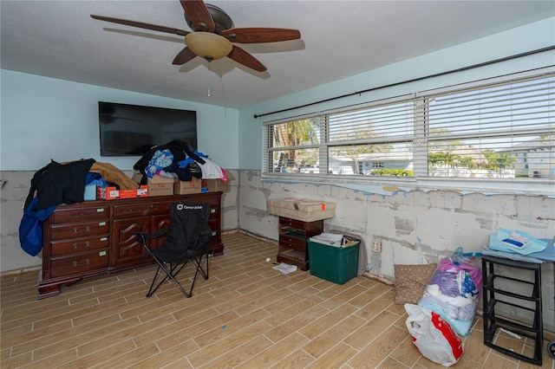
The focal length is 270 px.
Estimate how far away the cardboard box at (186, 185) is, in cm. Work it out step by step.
Opposite edges: (173, 187), (201, 185)
Real span ≈ 39.1 cm
Span in pixels = √((201 - 173)² + (187 - 185)²) = 28 px
Distance = focal length · real span / span in pixels = 270 · 39.1 / 28 = 377.0 cm
